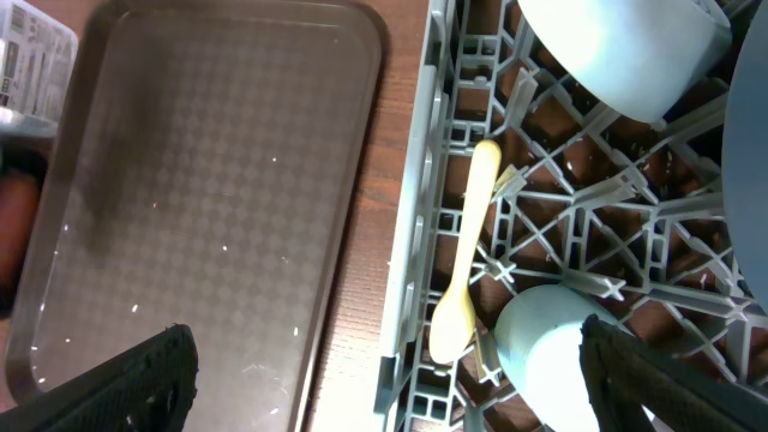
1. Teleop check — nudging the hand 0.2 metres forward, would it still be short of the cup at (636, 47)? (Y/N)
N
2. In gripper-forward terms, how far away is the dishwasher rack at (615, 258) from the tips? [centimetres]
Close to 15.9 centimetres.
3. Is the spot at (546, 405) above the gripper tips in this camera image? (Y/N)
N.
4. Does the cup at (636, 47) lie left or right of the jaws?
My answer: right.
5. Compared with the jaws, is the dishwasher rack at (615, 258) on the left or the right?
The answer is right.
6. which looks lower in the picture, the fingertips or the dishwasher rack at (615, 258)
The fingertips are lower in the picture.
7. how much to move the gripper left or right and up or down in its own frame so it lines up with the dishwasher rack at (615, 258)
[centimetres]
It's 16.1 centimetres right and 6.7 centimetres down.
